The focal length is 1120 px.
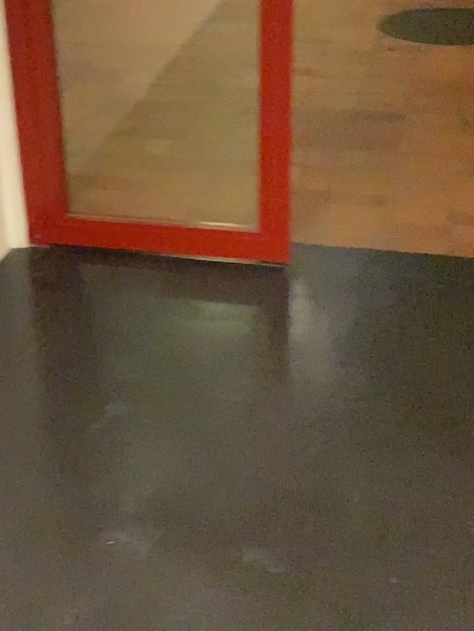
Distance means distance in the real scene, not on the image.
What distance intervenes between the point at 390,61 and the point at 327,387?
2.63 meters

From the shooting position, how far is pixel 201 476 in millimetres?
2398

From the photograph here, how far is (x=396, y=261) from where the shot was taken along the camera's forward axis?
10.7 feet

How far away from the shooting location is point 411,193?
3669 millimetres

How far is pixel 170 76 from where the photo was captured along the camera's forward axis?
4862 millimetres

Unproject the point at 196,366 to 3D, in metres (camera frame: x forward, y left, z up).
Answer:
(2.78, 0.10, -0.13)

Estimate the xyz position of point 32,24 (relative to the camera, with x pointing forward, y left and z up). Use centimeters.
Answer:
(309, 57, 82)

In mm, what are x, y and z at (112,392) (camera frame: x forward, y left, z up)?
(2673, 298, -185)

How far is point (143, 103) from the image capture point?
4.55m

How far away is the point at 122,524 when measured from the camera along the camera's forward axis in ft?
7.41

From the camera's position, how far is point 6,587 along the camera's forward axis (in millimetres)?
2093

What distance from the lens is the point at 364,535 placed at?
2.23 meters

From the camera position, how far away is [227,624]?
202 centimetres

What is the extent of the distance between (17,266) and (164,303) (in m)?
0.51
